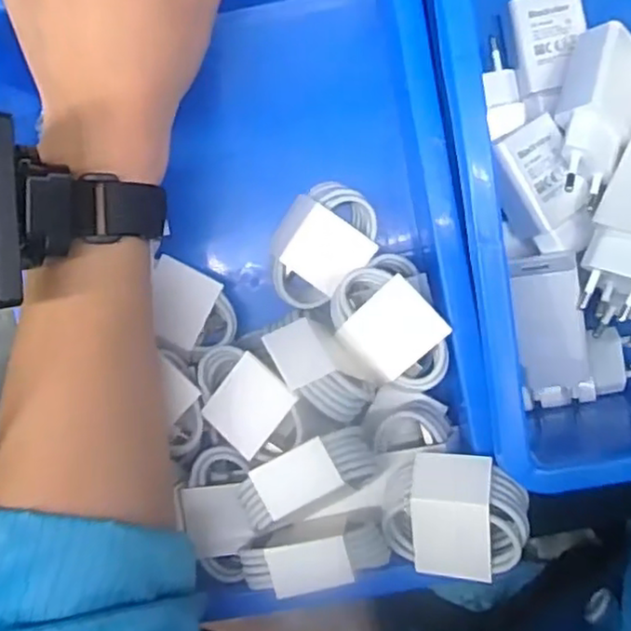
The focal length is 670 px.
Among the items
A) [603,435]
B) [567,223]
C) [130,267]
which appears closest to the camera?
[130,267]

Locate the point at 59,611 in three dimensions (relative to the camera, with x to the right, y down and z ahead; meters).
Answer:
(-0.099, 0.115, 0.259)

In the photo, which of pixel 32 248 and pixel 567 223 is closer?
pixel 32 248

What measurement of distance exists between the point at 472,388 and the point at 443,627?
1.042ft

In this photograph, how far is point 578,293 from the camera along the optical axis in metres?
0.30

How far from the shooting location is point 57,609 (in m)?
0.26

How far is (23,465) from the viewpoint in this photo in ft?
0.87

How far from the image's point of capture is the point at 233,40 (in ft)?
1.12

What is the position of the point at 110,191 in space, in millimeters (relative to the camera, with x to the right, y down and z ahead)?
(-83, -50, 268)

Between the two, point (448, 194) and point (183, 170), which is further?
point (183, 170)

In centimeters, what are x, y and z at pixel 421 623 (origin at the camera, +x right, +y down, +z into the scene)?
(8.6, 25.1, 54.4)

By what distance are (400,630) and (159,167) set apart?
456mm

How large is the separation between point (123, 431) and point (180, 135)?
160mm

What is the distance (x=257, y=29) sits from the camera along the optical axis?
0.34m

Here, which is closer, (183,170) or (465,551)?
(465,551)

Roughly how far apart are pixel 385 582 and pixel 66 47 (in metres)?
0.27

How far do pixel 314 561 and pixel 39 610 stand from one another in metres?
0.11

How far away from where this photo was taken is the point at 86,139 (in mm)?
275

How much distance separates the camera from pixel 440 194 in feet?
0.97

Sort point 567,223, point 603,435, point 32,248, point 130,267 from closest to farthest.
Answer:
point 32,248, point 130,267, point 567,223, point 603,435

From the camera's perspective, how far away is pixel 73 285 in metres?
0.27

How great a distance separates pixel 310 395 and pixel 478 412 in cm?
7.7

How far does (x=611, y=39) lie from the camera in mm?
300
